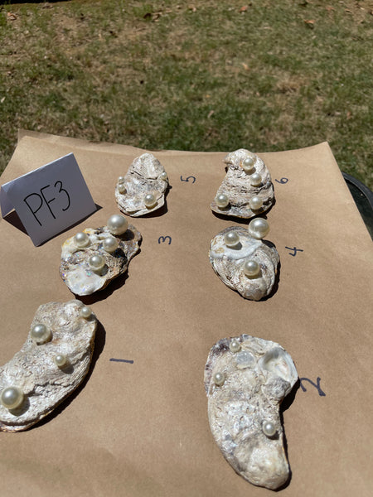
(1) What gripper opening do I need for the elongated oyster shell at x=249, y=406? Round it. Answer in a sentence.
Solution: That'd be about 0.05m.
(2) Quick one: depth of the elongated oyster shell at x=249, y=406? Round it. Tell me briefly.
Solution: About 0.31m from the camera.
